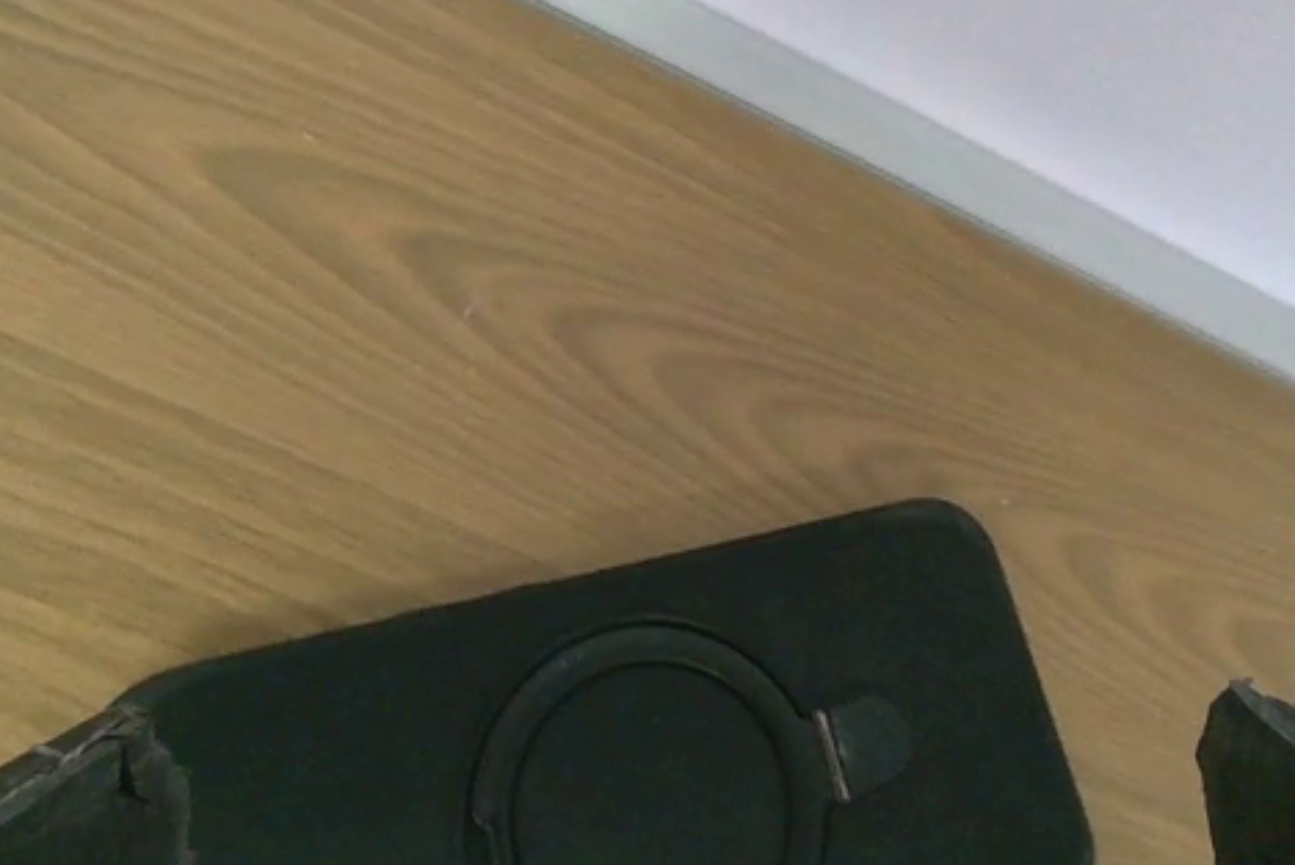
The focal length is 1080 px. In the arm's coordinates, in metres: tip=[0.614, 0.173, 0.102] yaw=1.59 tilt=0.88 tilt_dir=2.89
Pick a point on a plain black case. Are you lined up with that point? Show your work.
Plain black case: pixel (332, 747)
Spot straight below the gripper: (550, 791)
Error right in the picture ≈ -0.031 m
Error up in the picture ≈ 0.007 m
Picture right, in the arm's axes = (cos(yaw), sin(yaw)) = (cos(1.59), sin(1.59)) = (-0.019, 1.000)
Picture up, in the arm's axes = (-sin(yaw), cos(yaw)) = (-1.000, -0.019)
Move = error right × picture right + error up × picture up = -0.031 × (-0.019, 1.000) + 0.007 × (-1.000, -0.019) = (-0.006, -0.031) m
Goal = tip + move = (0.614, 0.173) + (-0.006, -0.031) = (0.608, 0.142) m
Length of the move = √((-0.006)² + (-0.031)²) = 0.032 m
Lined up (within 0.02 m)? 0.032 ≥ 0.02, so no
